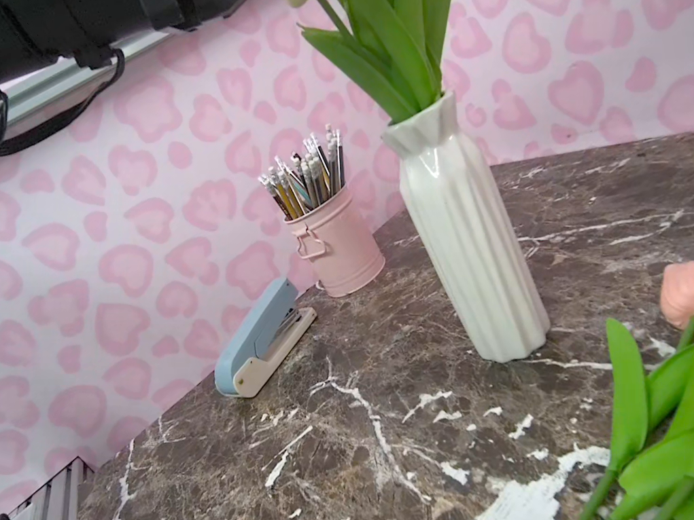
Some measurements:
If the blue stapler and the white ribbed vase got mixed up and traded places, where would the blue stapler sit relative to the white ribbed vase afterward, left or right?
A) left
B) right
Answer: B
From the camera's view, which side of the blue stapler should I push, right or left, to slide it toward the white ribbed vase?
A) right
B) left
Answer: B
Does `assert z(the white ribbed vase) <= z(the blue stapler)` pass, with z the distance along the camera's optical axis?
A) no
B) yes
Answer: B
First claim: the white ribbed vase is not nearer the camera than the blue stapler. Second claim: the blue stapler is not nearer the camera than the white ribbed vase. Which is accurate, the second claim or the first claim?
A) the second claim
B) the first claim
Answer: A
